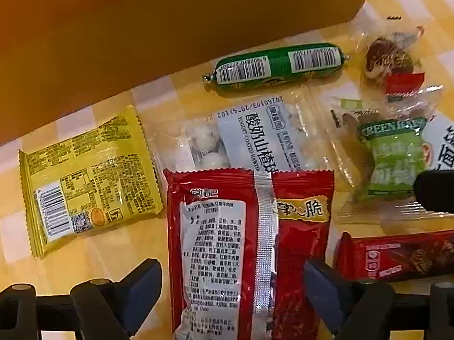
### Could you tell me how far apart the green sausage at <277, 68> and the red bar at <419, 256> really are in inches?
5.4 inches.

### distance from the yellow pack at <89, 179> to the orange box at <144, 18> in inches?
3.7 inches.

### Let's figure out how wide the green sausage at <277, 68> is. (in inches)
0.8 inches.

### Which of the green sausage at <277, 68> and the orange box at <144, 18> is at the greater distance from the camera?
The green sausage.

